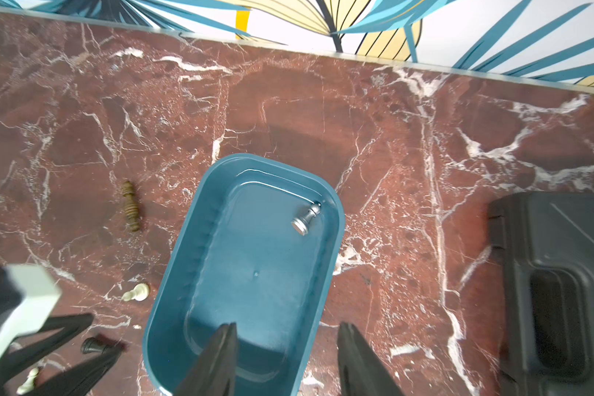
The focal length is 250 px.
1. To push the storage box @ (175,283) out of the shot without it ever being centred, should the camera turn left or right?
right
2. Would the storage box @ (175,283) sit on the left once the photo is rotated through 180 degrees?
no
